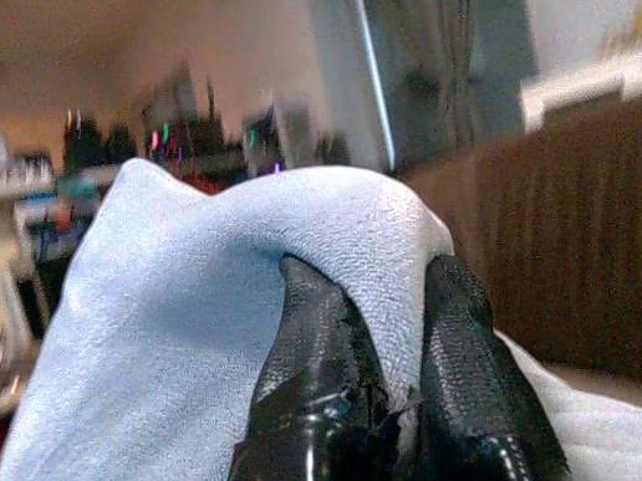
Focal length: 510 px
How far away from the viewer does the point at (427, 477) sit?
I'd estimate 6.2 cm.
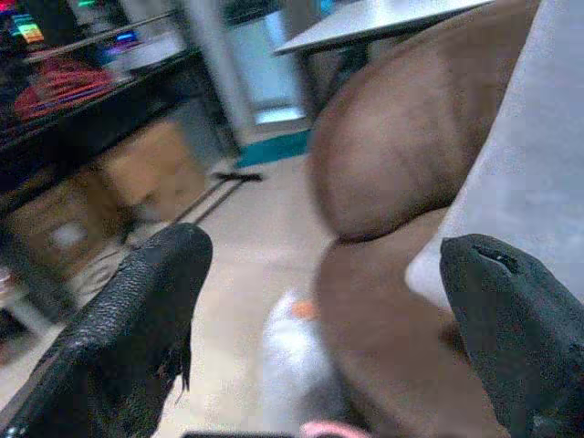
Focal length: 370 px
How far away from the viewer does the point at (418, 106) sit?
I'd estimate 73.9 cm.
